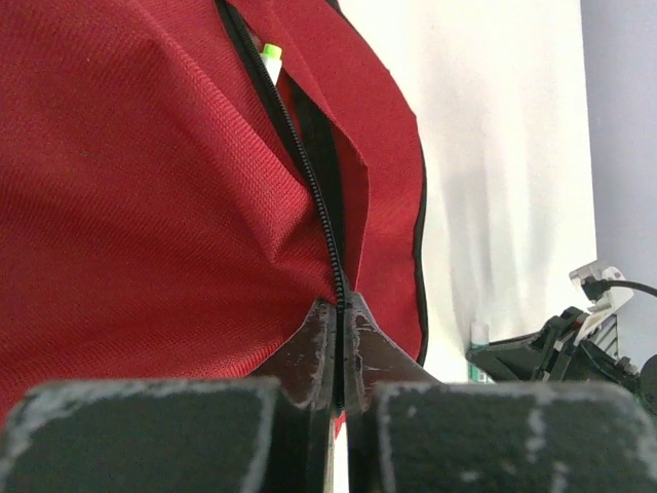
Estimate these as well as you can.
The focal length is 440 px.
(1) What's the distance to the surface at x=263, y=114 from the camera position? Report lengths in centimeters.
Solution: 19.2 cm.
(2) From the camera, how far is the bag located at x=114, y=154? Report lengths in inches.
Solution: 7.0 in.
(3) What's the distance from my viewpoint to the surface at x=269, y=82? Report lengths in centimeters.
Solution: 19.0 cm.
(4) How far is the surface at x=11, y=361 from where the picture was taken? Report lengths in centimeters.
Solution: 16.6 cm.
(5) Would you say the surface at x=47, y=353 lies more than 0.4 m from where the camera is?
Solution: No.
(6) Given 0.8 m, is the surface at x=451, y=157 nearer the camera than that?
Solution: Yes.
